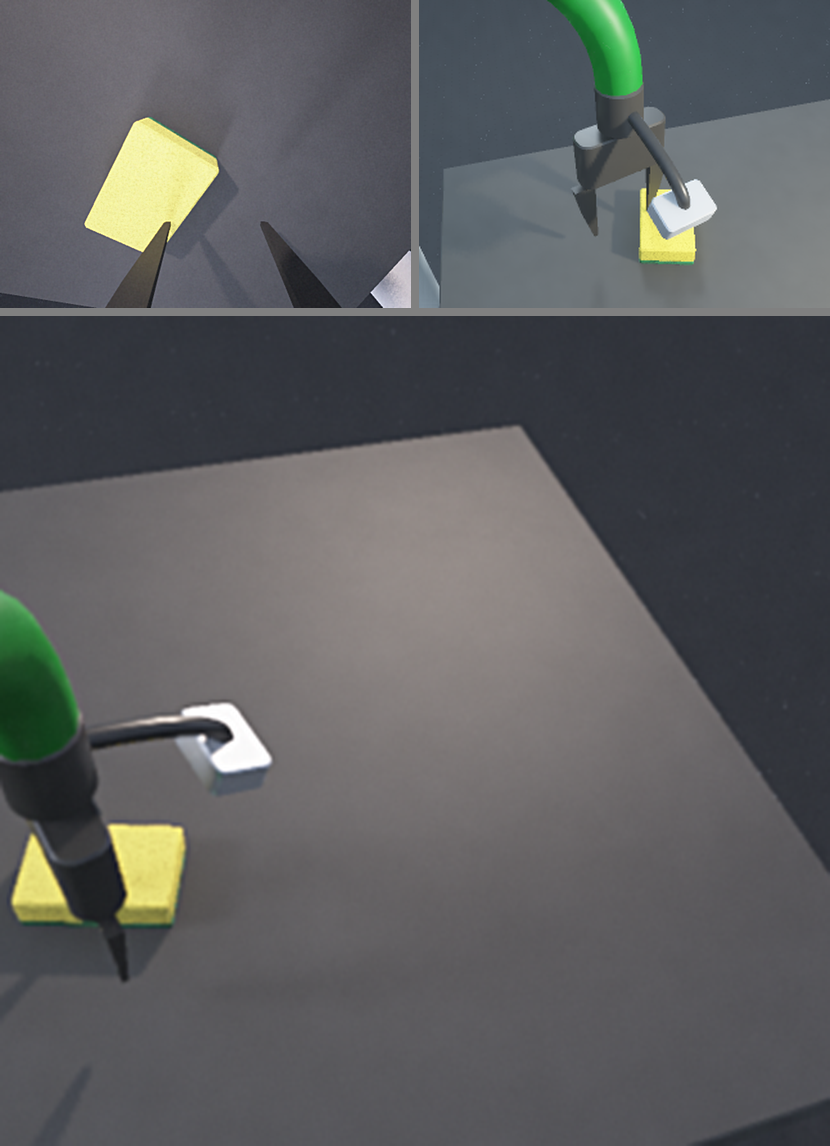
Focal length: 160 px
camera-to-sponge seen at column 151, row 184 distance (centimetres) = 12.7
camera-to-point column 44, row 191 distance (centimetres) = 16.2
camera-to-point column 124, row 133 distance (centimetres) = 14.3
